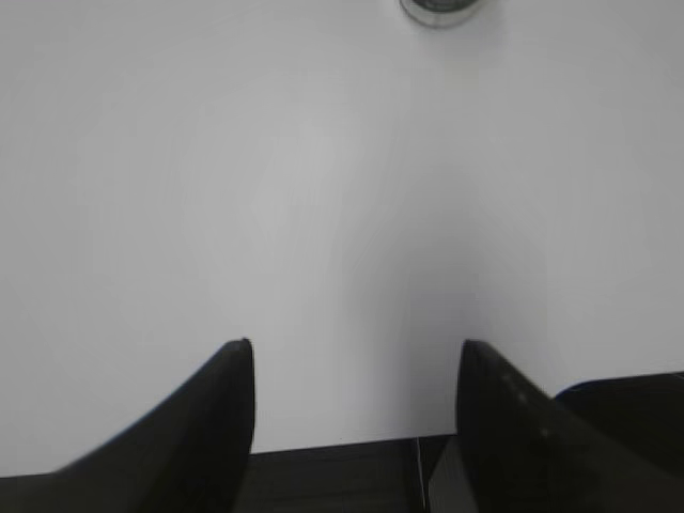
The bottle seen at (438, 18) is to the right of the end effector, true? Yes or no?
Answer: Yes.
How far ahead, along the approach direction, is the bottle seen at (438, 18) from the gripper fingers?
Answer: Estimated 27.6 cm.
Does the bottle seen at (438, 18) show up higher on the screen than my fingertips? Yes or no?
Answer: Yes.
